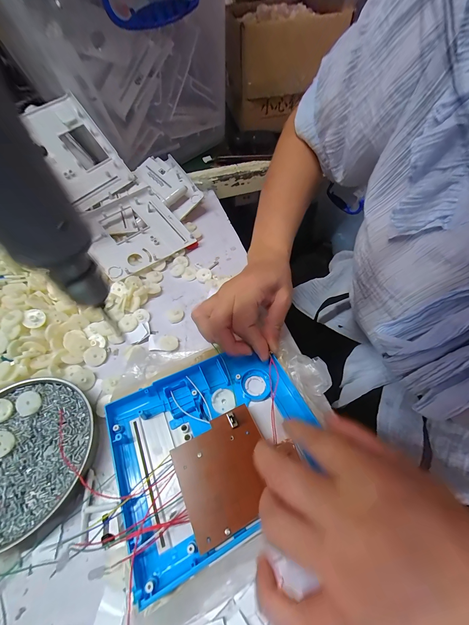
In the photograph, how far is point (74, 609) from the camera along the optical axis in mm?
179

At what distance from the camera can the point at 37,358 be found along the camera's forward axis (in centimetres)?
27.5

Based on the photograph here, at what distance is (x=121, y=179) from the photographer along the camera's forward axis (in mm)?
417

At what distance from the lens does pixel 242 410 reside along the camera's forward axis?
21.4cm

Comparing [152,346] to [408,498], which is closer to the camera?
[408,498]

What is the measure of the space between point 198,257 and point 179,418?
0.821ft

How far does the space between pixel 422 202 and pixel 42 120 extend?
0.504m

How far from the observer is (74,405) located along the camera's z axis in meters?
0.249

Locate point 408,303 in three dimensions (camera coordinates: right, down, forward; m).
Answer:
(0.141, -0.007, 0.194)

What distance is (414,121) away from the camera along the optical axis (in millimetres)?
175

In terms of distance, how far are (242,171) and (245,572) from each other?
59.4 cm

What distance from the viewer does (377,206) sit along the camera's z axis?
0.216 metres

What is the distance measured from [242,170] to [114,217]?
294 millimetres

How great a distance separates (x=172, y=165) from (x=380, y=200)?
43.3 centimetres

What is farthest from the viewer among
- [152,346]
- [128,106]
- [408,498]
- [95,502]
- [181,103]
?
[181,103]

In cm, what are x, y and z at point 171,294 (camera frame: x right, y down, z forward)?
(-9.2, -2.7, 34.7)

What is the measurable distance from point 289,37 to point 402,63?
1.594 ft

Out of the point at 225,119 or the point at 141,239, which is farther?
the point at 225,119

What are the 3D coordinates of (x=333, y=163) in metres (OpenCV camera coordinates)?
(0.120, -0.180, 0.289)

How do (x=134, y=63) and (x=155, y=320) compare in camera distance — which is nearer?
(x=155, y=320)

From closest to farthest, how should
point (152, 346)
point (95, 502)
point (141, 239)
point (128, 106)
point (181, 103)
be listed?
point (95, 502) < point (152, 346) < point (141, 239) < point (128, 106) < point (181, 103)

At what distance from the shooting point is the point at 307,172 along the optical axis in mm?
320

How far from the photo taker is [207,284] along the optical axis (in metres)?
0.349
